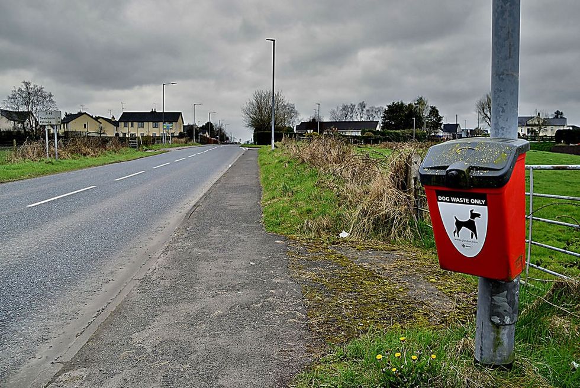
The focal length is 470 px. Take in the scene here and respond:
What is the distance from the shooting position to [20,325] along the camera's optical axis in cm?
412

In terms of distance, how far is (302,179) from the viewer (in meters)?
13.1

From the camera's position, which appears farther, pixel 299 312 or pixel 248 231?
pixel 248 231

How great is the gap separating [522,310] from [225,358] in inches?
92.5

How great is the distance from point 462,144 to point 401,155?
4.63m

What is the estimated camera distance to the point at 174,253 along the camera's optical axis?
6426 millimetres

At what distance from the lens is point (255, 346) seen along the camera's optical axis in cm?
355

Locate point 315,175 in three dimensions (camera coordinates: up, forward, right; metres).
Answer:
(0.50, 12.96, 0.72)

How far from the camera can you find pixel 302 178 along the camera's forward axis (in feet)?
43.4

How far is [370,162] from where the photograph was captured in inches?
363

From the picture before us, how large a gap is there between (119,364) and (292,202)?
659 cm

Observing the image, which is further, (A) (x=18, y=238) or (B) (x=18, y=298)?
(A) (x=18, y=238)

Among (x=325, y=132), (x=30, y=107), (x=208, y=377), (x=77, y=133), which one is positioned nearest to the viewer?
(x=208, y=377)

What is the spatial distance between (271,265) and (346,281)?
1.10 m

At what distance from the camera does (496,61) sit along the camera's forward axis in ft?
9.53

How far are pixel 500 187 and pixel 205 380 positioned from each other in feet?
7.19

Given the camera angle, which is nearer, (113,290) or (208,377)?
(208,377)

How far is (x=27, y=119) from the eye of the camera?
66312 mm

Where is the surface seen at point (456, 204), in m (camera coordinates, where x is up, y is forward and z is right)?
(-0.06, 2.70, 0.96)

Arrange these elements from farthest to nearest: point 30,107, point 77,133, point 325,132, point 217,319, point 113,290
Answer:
point 30,107 > point 77,133 > point 325,132 > point 113,290 > point 217,319

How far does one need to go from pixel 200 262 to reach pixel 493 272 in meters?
4.03

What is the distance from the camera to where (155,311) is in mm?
4305

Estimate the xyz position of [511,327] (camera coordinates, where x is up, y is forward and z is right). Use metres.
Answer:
(-0.82, 2.88, 1.37)
